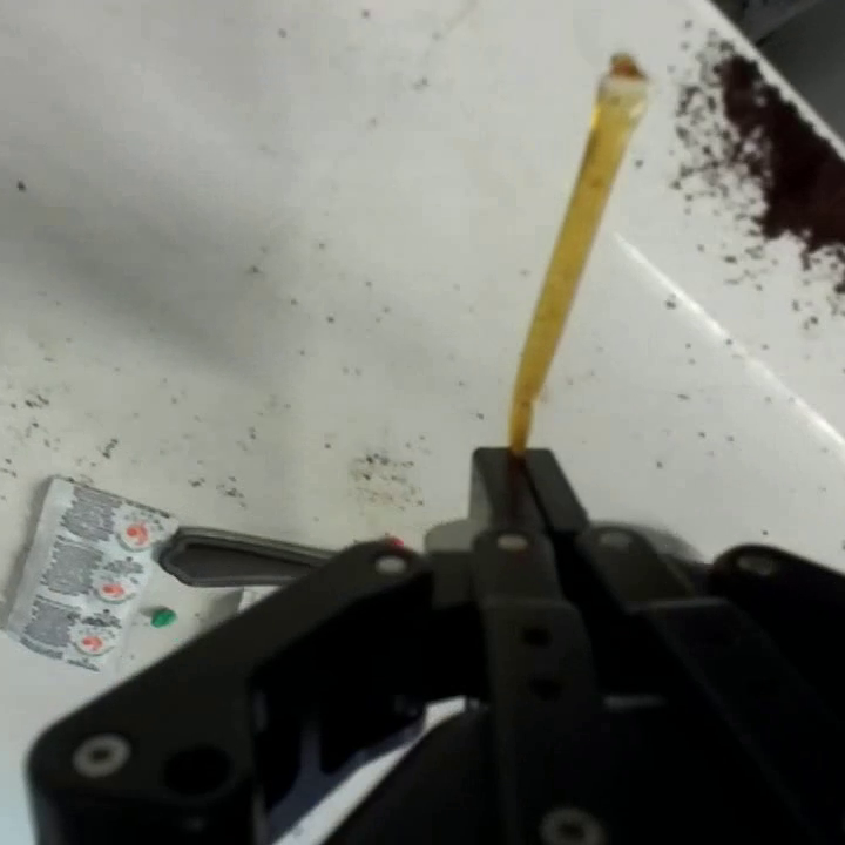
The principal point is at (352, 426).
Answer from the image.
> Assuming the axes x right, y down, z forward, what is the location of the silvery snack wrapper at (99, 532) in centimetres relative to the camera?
(-7.5, 3.1, 25.2)
